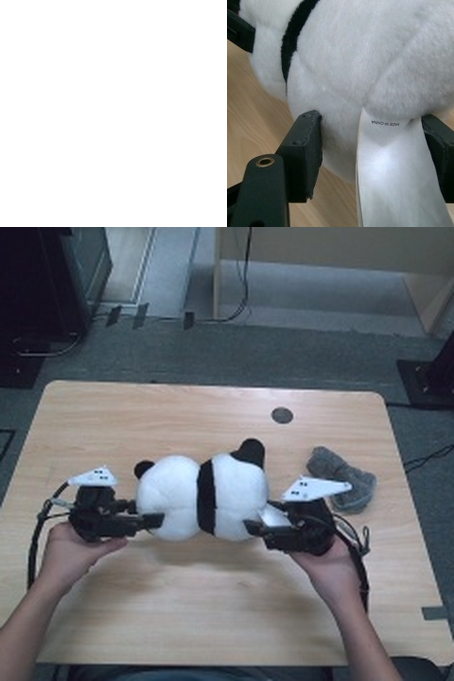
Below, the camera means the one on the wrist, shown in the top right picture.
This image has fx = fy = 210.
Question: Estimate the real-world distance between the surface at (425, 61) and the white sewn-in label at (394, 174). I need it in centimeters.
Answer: Straight line: 4.4 centimeters.

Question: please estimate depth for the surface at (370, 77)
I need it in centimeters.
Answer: It's roughly 9.0 centimeters from the lens.

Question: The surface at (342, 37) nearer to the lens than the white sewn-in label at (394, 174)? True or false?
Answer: false

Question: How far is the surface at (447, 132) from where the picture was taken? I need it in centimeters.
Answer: 7.7 centimeters, roughly.

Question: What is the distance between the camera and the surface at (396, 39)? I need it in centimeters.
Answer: Roughly 8.8 centimeters.

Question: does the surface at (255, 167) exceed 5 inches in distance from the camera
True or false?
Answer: false

